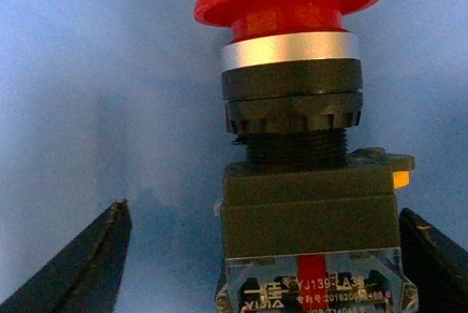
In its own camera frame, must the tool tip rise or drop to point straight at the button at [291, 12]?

Up

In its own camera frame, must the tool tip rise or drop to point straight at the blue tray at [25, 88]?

Up

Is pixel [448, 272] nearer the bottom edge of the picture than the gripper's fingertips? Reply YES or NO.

YES

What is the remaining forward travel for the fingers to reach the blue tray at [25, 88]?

28 mm

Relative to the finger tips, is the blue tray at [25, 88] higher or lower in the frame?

Higher

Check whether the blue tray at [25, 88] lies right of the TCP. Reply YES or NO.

NO

